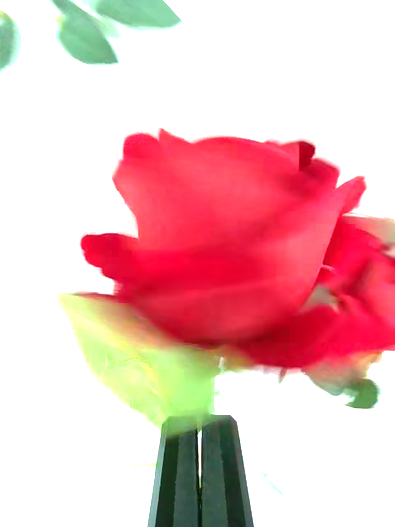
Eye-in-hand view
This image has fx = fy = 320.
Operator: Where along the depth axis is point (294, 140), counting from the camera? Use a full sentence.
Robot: The depth of point (294, 140) is 30.0cm.
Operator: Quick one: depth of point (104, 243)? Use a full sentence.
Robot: Point (104, 243) is at a depth of 25.9cm.
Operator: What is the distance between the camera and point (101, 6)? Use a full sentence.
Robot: The photo places point (101, 6) at a depth of 24.5cm.
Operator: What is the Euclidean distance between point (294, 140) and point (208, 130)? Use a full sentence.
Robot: Taking depth into account, point (294, 140) and point (208, 130) are 8.5cm apart.
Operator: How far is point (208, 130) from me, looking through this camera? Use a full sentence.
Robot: The camera sees point (208, 130) at a depth of 27.8cm.
